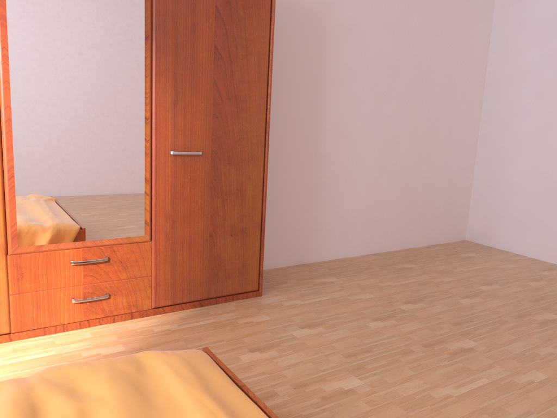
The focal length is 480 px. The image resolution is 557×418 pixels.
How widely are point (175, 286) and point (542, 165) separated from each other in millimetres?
3358

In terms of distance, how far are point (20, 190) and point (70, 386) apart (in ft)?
3.91

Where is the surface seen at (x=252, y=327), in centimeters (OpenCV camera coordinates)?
(-14, 64, 259)

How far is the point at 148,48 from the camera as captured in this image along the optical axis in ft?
7.91

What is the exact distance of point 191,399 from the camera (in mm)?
1334

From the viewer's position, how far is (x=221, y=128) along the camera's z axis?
2704mm

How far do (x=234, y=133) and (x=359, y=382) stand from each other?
1485 mm

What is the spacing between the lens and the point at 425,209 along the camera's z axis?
4.49m

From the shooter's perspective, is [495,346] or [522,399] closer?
[522,399]

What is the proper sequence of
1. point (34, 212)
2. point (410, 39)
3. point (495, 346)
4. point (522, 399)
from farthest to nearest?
point (410, 39) → point (495, 346) → point (34, 212) → point (522, 399)

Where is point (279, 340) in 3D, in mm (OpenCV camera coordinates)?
(7, 671, 2463)

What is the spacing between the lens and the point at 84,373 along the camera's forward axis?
1.42 metres

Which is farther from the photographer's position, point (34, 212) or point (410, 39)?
point (410, 39)

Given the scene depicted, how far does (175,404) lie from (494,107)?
4264 mm

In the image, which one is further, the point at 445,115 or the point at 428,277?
the point at 445,115

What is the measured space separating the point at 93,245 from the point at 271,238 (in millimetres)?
1452

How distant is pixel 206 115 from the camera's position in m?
2.64

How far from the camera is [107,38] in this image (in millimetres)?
2293

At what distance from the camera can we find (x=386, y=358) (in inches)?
91.8

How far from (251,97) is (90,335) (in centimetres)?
154

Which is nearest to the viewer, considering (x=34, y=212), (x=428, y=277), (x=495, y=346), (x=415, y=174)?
(x=34, y=212)

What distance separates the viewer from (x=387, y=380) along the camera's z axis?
2128 millimetres

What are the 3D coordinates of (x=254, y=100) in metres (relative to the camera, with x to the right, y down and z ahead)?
(-0.14, -0.62, 2.79)
